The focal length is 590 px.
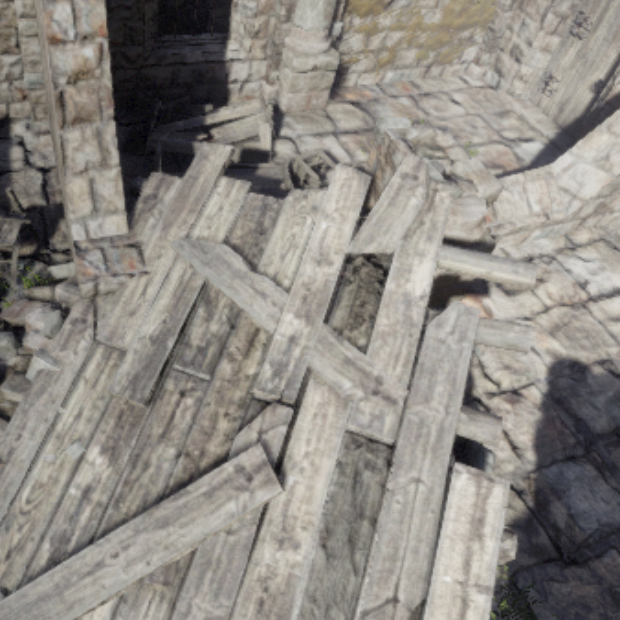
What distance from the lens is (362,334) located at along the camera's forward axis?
21.8 feet

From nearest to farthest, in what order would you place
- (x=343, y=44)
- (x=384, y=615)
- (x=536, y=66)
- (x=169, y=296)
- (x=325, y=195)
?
(x=384, y=615), (x=169, y=296), (x=325, y=195), (x=343, y=44), (x=536, y=66)

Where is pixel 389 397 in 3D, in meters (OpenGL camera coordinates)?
(0.74, -0.80, -6.29)

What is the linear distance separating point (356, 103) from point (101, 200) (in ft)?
22.7

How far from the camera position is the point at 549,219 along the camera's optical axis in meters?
10.2

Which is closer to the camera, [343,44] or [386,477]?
[386,477]

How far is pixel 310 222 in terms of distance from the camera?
7.25 meters

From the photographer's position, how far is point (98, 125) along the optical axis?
22.4ft

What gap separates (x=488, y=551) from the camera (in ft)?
18.5

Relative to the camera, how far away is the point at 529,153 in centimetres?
1227

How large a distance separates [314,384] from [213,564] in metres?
1.90

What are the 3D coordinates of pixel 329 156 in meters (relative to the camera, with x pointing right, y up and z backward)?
(0.33, 2.91, -10.83)

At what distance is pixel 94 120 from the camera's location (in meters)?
6.77

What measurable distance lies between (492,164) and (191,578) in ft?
30.4

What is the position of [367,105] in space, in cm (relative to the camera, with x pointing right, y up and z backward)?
(120, 438, -1220)

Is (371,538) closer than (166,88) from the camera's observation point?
Yes

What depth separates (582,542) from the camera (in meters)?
7.58

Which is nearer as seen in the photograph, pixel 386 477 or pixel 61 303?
pixel 386 477

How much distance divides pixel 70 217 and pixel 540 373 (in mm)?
6653

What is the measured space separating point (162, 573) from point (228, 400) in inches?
65.7

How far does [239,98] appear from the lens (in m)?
11.4

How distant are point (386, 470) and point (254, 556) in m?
1.45

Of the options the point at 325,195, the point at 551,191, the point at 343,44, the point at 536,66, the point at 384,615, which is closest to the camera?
the point at 384,615
